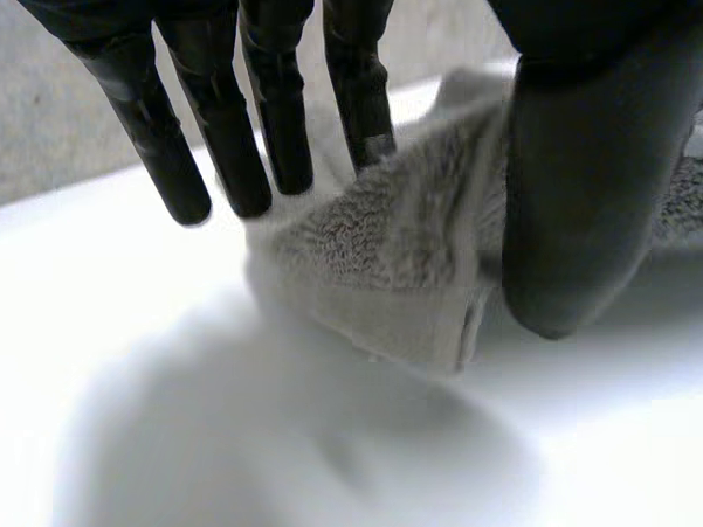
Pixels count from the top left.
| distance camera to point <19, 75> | 51 cm |
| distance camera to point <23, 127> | 52 cm |
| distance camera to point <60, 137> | 54 cm |
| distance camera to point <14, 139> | 52 cm |
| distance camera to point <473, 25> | 87 cm |
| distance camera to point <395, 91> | 79 cm |
